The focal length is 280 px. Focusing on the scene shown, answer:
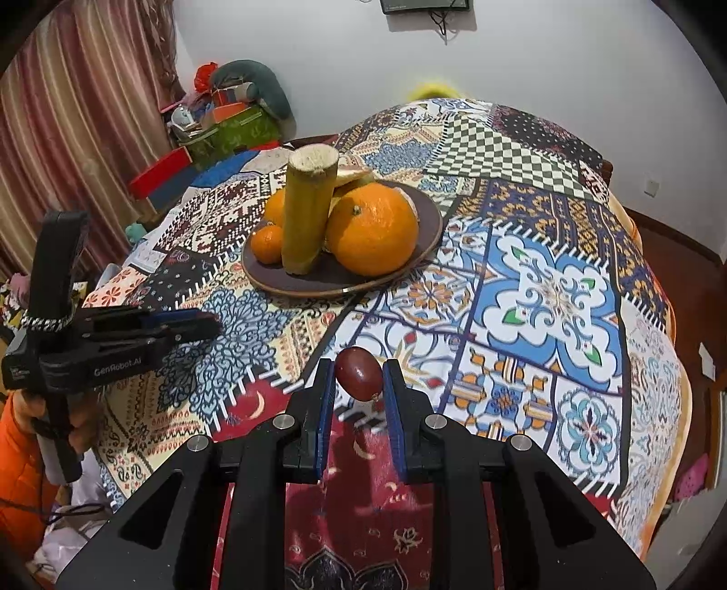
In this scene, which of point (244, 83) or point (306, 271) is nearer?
point (306, 271)

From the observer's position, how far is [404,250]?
186 mm

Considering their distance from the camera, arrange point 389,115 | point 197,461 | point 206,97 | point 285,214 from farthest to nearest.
point 206,97
point 389,115
point 285,214
point 197,461

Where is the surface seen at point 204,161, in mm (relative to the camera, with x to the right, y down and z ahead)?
(-931, -863, 1400)

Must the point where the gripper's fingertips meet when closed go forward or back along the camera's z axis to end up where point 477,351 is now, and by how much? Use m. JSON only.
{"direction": "forward", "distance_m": 0.029}

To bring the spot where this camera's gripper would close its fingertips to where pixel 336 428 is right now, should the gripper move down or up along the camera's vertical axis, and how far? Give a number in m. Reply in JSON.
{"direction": "down", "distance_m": 0.034}

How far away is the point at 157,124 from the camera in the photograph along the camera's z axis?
1214 millimetres

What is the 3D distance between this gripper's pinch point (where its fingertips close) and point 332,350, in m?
0.053

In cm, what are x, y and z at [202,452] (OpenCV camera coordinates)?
(-4.2, 4.2, 6.1)

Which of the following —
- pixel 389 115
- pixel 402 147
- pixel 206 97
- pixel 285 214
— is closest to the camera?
pixel 285 214

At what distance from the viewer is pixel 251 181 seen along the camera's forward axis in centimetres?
38.9

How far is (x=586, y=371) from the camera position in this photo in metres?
0.140

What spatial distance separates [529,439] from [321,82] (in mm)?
1730

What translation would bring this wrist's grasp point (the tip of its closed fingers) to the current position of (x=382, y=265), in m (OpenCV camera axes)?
(0.017, -0.060, 0.060)

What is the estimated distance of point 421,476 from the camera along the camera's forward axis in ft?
0.213

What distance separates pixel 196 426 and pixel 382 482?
0.123m

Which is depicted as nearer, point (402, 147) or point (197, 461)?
point (197, 461)

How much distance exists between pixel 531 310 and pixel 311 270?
6.96 inches

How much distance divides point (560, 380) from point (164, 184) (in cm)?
129.6

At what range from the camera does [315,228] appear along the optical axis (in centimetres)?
19.4

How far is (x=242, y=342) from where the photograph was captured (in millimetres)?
204

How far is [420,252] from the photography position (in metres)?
0.211

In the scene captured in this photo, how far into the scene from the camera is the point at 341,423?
14.6 cm

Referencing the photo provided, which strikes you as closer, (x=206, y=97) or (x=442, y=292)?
(x=442, y=292)

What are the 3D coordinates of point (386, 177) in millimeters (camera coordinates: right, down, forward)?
(45, -177, 376)

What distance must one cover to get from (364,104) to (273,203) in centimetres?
139.3

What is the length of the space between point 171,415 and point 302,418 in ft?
0.472
